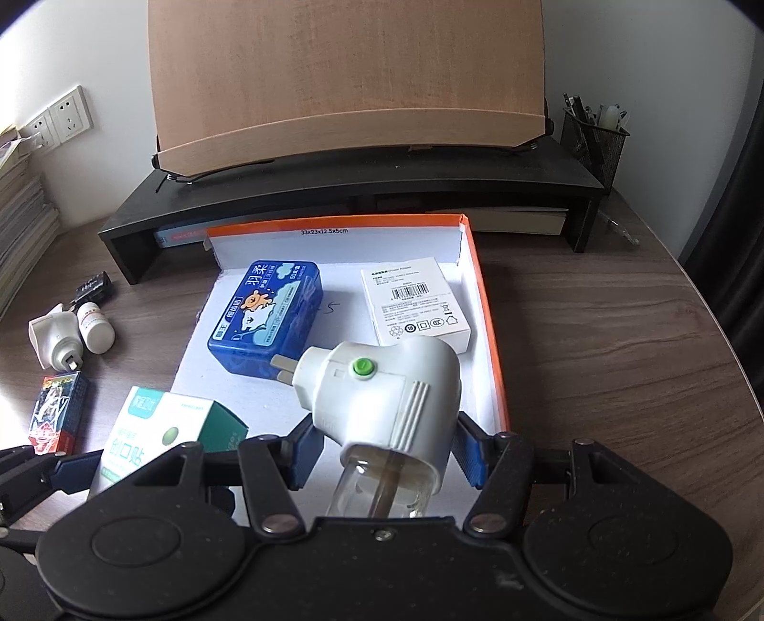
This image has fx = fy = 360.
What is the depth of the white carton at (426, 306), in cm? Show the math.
Actual size ~ 5.9 cm
Opposite edges: (371, 318), (456, 300)
Apparent size = sqrt((456 - 371)**2 + (318 - 300)**2) = 87 px
Distance from the camera = focal length * actual size / apparent size = 360 * 5.9 / 87 = 24.4 cm
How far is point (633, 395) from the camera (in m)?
0.21
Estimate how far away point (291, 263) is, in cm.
26.0
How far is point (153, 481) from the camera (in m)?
0.07
